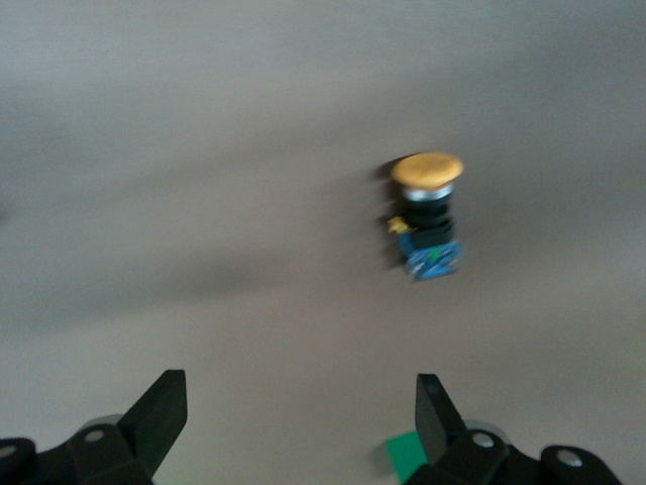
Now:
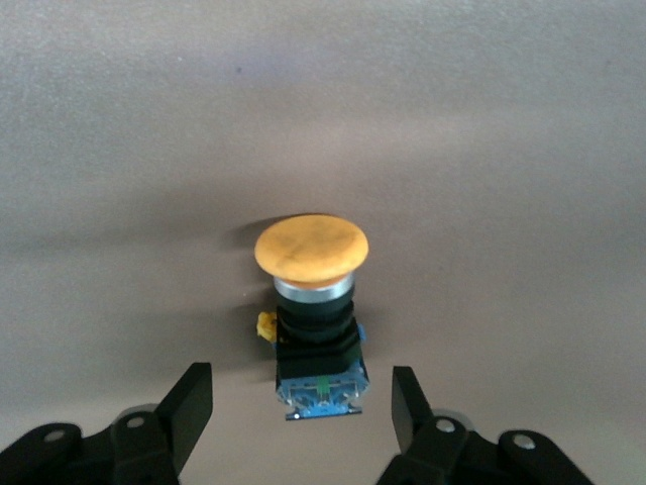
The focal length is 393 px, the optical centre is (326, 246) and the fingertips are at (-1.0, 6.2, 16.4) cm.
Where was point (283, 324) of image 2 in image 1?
[408, 218]
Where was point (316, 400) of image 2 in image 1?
[429, 265]
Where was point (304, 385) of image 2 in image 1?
[422, 255]
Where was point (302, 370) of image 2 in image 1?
[421, 245]
